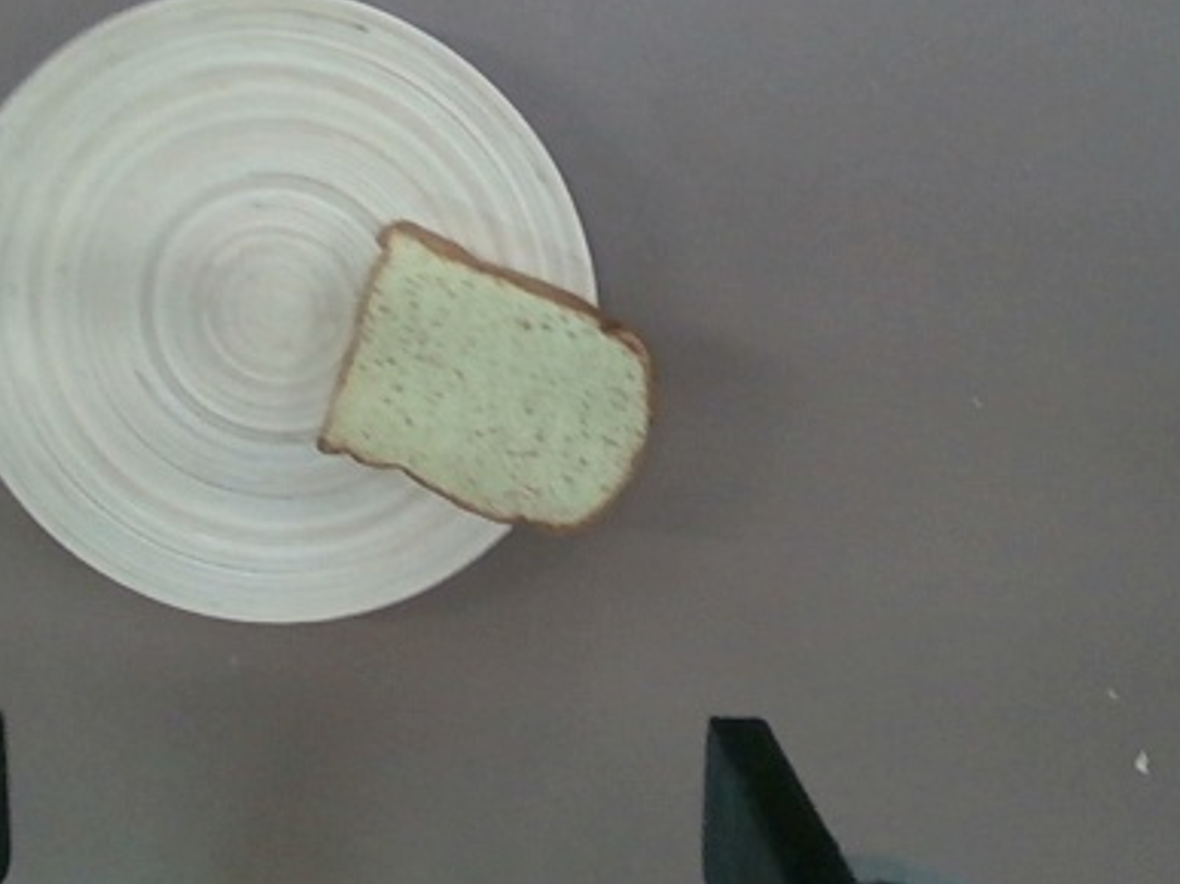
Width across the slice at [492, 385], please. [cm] 13.7 centimeters
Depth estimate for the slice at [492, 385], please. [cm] 52.9 centimeters
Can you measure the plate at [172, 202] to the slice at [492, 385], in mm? 171 millimeters
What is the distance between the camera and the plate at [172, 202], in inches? 21.7 inches
